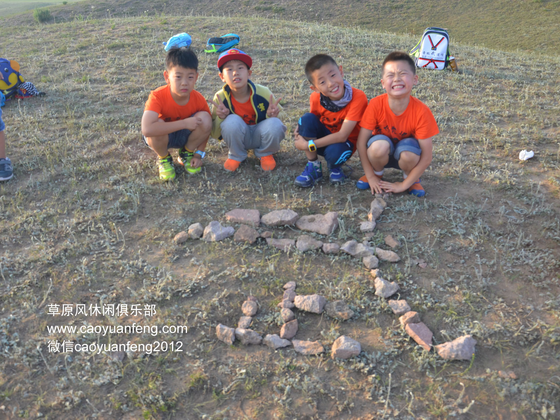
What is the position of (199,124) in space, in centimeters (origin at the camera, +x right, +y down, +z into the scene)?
(-79, -83, 425)

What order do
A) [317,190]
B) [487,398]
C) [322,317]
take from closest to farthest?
[487,398] < [322,317] < [317,190]

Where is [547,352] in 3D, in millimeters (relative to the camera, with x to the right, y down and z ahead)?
(1543, 819, 2571)

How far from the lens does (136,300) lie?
2927mm

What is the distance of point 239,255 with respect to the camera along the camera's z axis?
333 cm

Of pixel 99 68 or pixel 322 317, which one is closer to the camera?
pixel 322 317

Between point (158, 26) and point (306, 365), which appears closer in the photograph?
point (306, 365)

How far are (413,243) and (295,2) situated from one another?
18.3 m

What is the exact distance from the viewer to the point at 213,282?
308 centimetres

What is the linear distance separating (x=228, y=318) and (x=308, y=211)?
55.1 inches

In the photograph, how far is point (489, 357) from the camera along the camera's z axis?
2.55 metres

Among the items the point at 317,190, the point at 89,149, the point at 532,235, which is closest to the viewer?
the point at 532,235

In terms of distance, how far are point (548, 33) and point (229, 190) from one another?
50.7 feet

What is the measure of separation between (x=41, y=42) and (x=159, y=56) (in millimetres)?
3459

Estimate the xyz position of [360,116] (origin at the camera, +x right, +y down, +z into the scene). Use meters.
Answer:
(0.73, -0.85, 4.00)

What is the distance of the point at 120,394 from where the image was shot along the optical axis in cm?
234

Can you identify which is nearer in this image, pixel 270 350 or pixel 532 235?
pixel 270 350

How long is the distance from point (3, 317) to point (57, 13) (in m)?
15.5

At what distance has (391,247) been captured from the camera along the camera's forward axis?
3.42m

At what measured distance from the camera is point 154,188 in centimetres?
421

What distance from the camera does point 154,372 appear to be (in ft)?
8.05

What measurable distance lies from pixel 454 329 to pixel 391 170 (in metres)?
2.10

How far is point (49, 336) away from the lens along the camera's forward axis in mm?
2671
